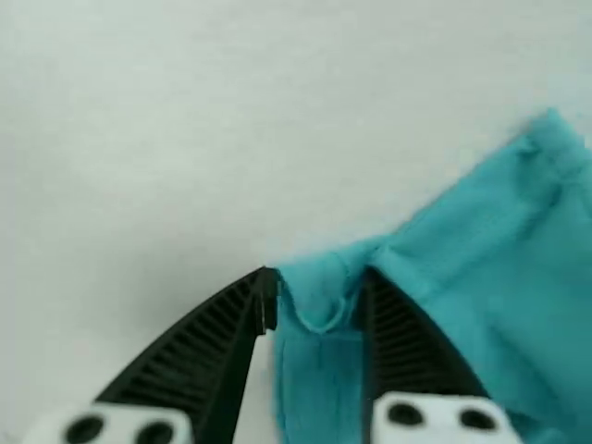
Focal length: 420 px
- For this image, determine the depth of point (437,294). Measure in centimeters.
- 13.3 cm
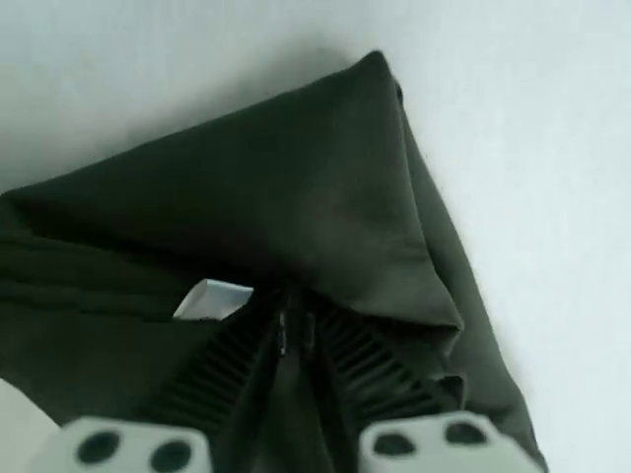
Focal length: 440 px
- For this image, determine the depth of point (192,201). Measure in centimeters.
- 12.7 cm
